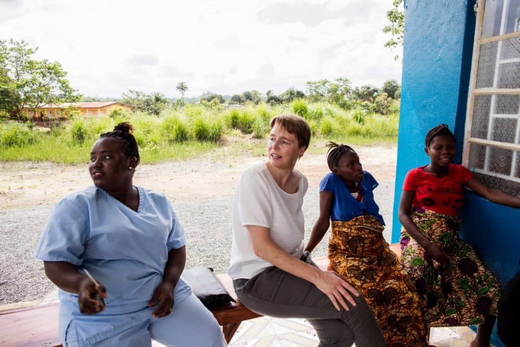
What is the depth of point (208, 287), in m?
1.916
